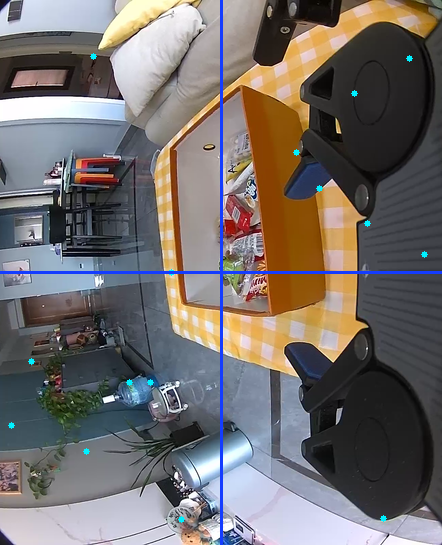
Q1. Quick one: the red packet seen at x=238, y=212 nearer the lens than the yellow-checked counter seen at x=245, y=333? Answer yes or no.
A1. Yes.

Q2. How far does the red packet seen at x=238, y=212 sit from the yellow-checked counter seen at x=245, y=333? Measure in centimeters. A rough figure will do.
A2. About 23cm, straight-line.

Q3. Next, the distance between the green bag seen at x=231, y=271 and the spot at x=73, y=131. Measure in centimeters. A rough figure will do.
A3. ~252cm

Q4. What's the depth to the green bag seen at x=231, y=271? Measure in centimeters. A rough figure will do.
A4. It's 38cm away.

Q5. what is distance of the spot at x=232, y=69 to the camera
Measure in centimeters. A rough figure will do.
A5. Around 52cm.

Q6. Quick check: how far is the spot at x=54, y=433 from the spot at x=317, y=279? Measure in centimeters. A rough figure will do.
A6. The distance is about 264cm.

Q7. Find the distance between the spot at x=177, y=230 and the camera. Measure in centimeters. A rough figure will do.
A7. I'd say 43cm.

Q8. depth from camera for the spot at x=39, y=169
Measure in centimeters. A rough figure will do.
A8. Roughly 240cm from the viewpoint.

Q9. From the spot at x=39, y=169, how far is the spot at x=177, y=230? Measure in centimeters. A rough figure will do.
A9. Estimated: 329cm.

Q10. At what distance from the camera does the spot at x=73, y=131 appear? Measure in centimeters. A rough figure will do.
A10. It's 187cm away.

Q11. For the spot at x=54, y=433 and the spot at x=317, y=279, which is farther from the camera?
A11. The spot at x=54, y=433 is further.

